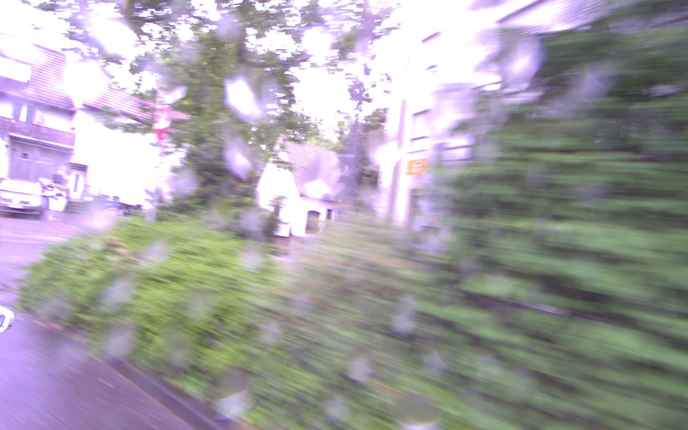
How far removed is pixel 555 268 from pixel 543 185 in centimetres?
42

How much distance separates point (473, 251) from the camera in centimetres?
206

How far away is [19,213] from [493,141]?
20.8 metres

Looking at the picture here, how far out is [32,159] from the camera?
24.2 m

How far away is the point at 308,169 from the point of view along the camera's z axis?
123 ft

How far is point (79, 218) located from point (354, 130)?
23.2 metres

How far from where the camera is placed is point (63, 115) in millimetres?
25204

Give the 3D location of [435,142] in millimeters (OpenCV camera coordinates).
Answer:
(767, -674, 3020)

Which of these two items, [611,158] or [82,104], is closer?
[611,158]

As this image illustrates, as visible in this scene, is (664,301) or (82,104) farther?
(82,104)

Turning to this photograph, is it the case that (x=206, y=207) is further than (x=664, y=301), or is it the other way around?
(x=206, y=207)

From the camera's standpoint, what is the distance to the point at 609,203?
5.52 ft

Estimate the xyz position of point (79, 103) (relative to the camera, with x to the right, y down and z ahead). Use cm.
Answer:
(-1934, -843, 2564)

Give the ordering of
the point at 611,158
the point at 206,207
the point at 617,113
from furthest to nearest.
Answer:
the point at 206,207, the point at 611,158, the point at 617,113

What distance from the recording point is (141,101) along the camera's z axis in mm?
7194

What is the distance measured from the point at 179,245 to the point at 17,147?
1121 inches

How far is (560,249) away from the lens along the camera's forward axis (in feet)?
5.58

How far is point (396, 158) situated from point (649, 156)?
11614mm

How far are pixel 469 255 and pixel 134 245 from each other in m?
3.77

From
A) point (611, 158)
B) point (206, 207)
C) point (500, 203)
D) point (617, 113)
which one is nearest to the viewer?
point (617, 113)

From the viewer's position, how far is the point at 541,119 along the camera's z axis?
6.41 feet

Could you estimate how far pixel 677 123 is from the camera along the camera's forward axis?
1503 mm

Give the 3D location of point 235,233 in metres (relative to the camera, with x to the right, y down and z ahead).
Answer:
(-1.80, 0.14, 5.82)
